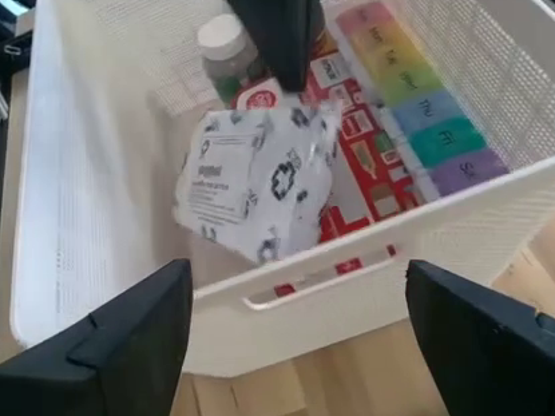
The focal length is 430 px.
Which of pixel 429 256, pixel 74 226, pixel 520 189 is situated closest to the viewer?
pixel 520 189

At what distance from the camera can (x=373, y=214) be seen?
32.7 centimetres

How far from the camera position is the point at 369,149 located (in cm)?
35.7

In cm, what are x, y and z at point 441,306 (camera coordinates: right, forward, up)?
(3.3, 8.9, -2.0)

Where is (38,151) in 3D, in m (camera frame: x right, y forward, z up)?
(-0.154, 0.274, 0.036)

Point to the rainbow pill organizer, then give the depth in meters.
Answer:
[416,87], 0.345 meters

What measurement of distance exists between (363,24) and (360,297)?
0.261 m

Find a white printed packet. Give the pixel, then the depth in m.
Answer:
(256, 183), 0.331 m

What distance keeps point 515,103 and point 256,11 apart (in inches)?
6.40

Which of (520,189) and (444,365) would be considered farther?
(520,189)

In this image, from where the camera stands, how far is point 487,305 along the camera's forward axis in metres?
0.079

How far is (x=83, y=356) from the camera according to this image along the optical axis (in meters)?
0.060

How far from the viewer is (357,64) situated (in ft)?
1.249

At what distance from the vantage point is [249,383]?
37.3cm

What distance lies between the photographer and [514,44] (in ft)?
0.807

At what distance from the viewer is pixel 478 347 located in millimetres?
78

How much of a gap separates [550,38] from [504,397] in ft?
0.693

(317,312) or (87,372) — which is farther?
(317,312)

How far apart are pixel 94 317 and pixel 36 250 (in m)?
0.195
